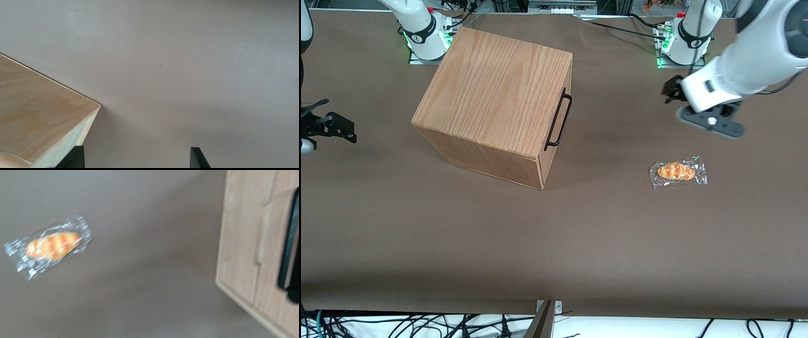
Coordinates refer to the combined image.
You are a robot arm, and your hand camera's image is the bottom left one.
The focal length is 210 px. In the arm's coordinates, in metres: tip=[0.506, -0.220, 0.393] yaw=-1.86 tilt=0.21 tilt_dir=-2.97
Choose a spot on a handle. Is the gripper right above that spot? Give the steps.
Handle: at (289, 249)
Spot straight below the gripper: (108, 233)
Error right in the image ≈ 0.296 m
Error up in the image ≈ 0.011 m, ignoring height (the point only appears below the landing spot because of the viewpoint)
Image right, in the arm's axes = (cos(yaw), sin(yaw)) = (cos(-1.86), sin(-1.86)) = (-0.285, -0.958)
Image up, in the arm's axes = (-sin(yaw), cos(yaw)) = (0.958, -0.285)
Move = error right × image right + error up × image up = 0.296 × (-0.285, -0.958) + 0.011 × (0.958, -0.285) = (-0.074, -0.287) m
New position = tip + move = (0.506, -0.220) + (-0.074, -0.287) = (0.432, -0.507) m
Distance to move = √((-0.074)² + (-0.287)²) = 0.296 m
Lined up (within 0.02 m)? 0.296 ≥ 0.02, so no
